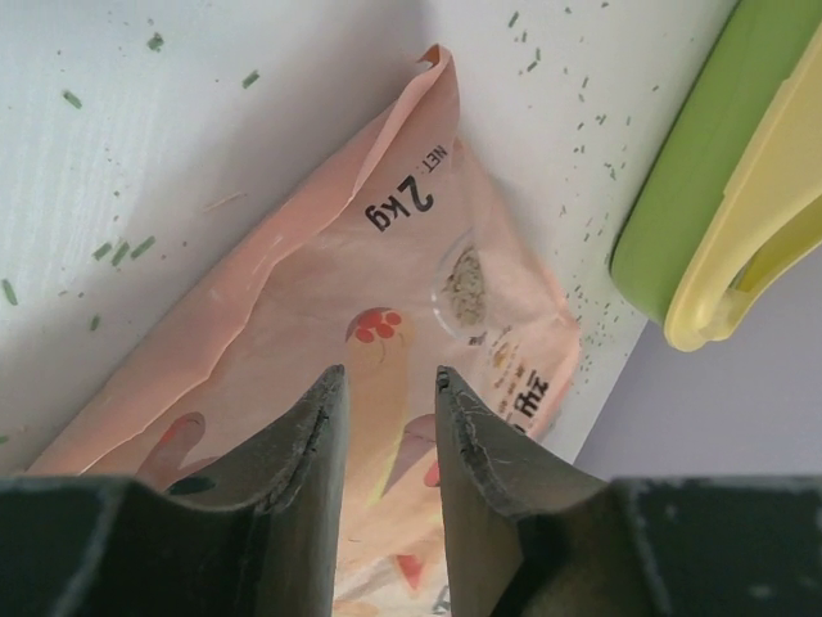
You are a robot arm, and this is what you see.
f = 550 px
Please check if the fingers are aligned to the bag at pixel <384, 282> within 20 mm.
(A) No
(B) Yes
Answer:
A
